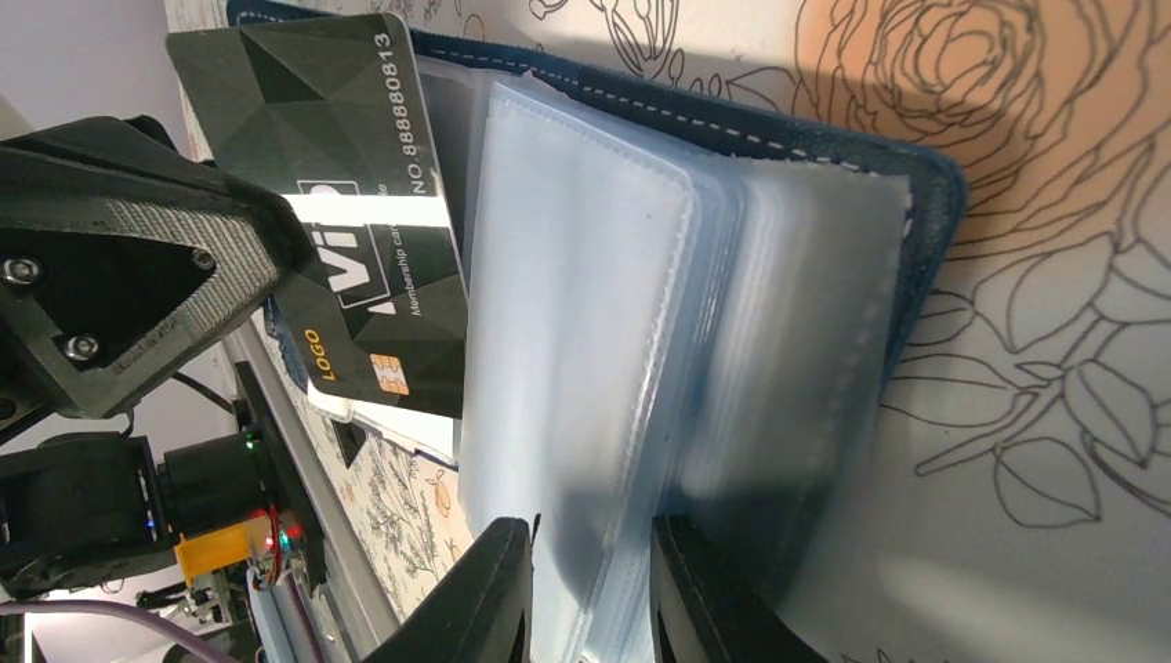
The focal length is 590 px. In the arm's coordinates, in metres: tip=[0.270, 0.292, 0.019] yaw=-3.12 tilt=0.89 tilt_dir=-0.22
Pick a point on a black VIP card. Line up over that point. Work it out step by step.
Black VIP card: at (303, 86)
Where the gripper would land: (600, 547)
Error right in the image ≈ -0.060 m
Error up in the image ≈ 0.075 m
Image right, in the arm's axes = (cos(yaw), sin(yaw)) = (cos(-3.12), sin(-3.12)) = (-1.000, -0.022)
Image up, in the arm's axes = (-sin(yaw), cos(yaw)) = (0.022, -1.000)
Move = error right * image right + error up * image up = -0.060 * (-1.000, -0.022) + 0.075 * (0.022, -1.000) = (0.062, -0.074) m
Goal = tip + move = (0.270, 0.292) + (0.062, -0.074) = (0.332, 0.218) m
Length of the move = sqrt(0.062^2 + (-0.074)^2) = 0.097 m
Lined up before moving (within 0.02 m)? 0.097 >= 0.02, so no
